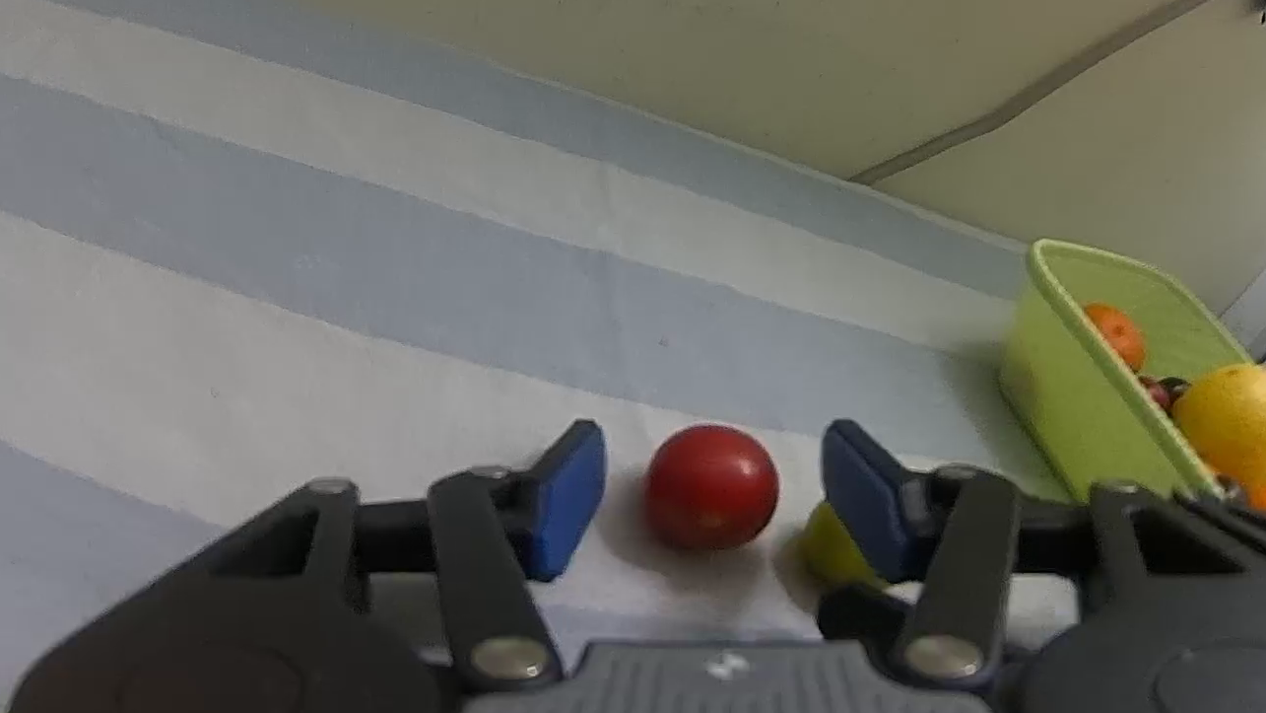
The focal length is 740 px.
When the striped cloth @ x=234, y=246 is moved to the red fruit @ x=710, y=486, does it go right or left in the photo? Right.
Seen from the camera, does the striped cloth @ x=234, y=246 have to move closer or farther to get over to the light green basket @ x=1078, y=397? Farther.
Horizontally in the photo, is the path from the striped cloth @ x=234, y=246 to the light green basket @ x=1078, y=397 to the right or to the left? Right.
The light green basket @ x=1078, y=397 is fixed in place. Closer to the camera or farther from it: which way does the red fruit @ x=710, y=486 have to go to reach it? Farther.
